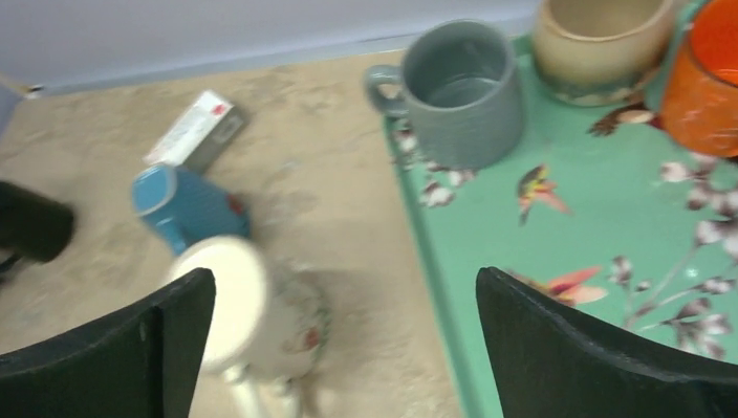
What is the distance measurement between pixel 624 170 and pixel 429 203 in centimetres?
15.8

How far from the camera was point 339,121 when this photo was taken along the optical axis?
493mm

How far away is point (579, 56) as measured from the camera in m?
0.34

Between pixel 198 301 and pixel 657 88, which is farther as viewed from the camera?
pixel 657 88

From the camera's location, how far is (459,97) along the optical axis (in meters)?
0.44

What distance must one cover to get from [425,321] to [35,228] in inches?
18.51

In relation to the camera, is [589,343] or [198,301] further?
[198,301]

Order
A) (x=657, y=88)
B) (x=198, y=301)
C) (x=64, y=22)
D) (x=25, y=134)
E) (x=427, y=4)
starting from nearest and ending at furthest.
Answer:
(x=198, y=301), (x=657, y=88), (x=427, y=4), (x=64, y=22), (x=25, y=134)

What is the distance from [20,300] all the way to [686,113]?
2.365 feet

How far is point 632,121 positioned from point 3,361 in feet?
1.42

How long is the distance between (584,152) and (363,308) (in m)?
0.23

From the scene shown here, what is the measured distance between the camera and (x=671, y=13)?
1.056 feet

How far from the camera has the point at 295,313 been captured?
0.34m

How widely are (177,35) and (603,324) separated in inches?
24.45

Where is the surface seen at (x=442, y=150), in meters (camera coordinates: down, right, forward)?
(-0.050, 0.063, 0.395)

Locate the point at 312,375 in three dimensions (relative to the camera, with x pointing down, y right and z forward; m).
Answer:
(0.145, -0.049, 0.387)

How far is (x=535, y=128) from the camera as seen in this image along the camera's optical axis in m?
0.41

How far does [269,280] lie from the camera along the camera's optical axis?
1.036 ft

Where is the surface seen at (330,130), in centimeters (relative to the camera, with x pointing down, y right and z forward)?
(-8.4, -4.2, 49.1)

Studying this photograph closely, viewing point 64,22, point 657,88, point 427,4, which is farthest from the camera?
point 64,22

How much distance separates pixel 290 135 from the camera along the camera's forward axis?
508 millimetres

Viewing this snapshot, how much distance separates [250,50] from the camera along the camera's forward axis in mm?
586

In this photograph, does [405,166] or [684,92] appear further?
[405,166]
